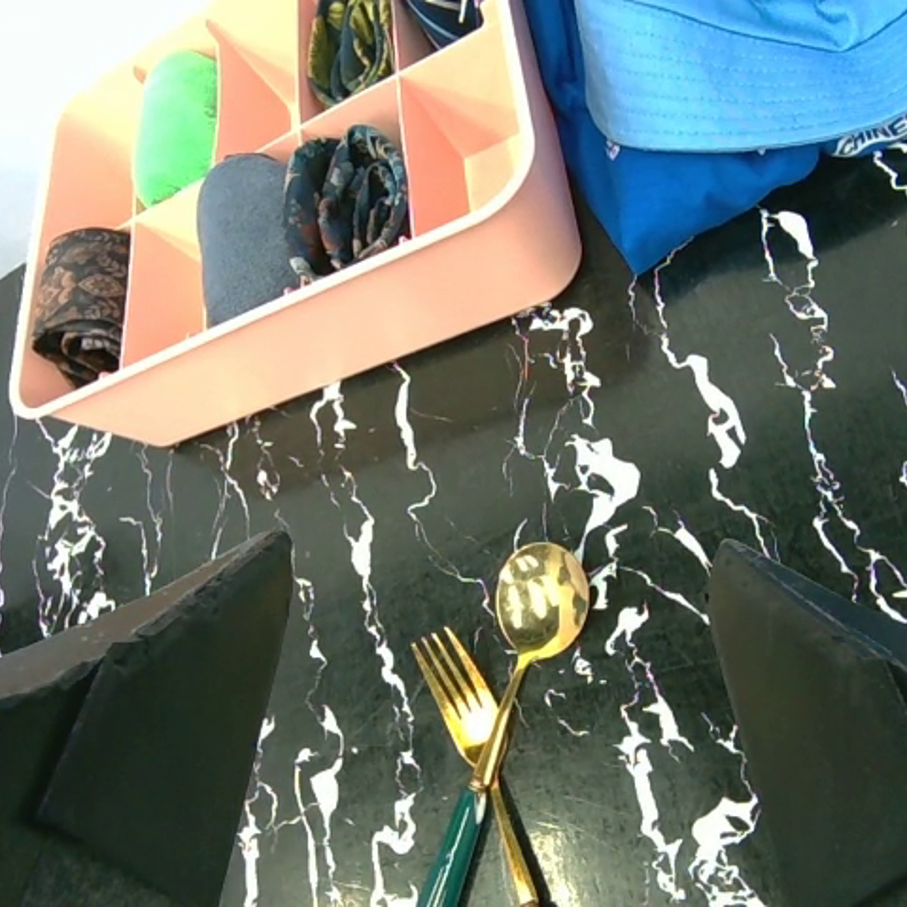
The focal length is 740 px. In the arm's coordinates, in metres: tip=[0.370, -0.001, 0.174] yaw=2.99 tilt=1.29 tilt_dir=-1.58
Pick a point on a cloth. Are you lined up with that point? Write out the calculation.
Cloth: pixel (82, 284)
Spot straight below the gripper: (681, 652)
Error right in the image ≈ -0.275 m
Error up in the image ≈ 0.196 m
Image right, in the arm's axes = (cos(yaw), sin(yaw)) = (cos(2.99), sin(2.99)) = (-0.989, 0.151)
Image up, in the arm's axes = (-sin(yaw), cos(yaw)) = (-0.151, -0.989)
Move = error right × image right + error up × image up = -0.275 × (-0.989, 0.151) + 0.196 × (-0.151, -0.989) = (0.242, -0.235) m
Target = tip + move = (0.370, -0.001) + (0.242, -0.235) = (0.612, -0.236) m
Distance to move = √(0.242² + (-0.235)²) = 0.337 m
Lined up (within 0.02 m)? 0.337 ≥ 0.02, so no
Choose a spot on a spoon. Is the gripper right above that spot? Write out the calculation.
Spoon: pixel (543, 596)
Spot straight below the gripper: (681, 652)
Error right in the image ≈ -0.044 m
Error up in the image ≈ 0.021 m
Image right, in the arm's axes = (cos(yaw), sin(yaw)) = (cos(2.99), sin(2.99)) = (-0.989, 0.151)
Image up, in the arm's axes = (-sin(yaw), cos(yaw)) = (-0.151, -0.989)
Move = error right × image right + error up × image up = -0.044 × (-0.989, 0.151) + 0.021 × (-0.151, -0.989) = (0.040, -0.027) m
Target = tip + move = (0.370, -0.001) + (0.040, -0.027) = (0.410, -0.028) m
Distance to move = √(0.040² + (-0.027)²) = 0.048 m
Lined up (within 0.02 m)? 0.048 ≥ 0.02, so no
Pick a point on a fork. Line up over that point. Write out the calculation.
Fork: pixel (463, 698)
Spot straight below the gripper: (681, 652)
Error right in the image ≈ -0.092 m
Error up in the image ≈ -0.013 m
Image right, in the arm's axes = (cos(yaw), sin(yaw)) = (cos(2.99), sin(2.99)) = (-0.989, 0.151)
Image up, in the arm's axes = (-sin(yaw), cos(yaw)) = (-0.151, -0.989)
Move = error right × image right + error up × image up = -0.092 × (-0.989, 0.151) + (-0.013) × (-0.151, -0.989) = (0.093, -0.001) m
Target = tip + move = (0.370, -0.001) + (0.093, -0.001) = (0.463, -0.002) m
Distance to move = √(0.093² + (-0.001)²) = 0.093 m
Lined up already (within 0.02 m)? 0.093 ≥ 0.02, so no
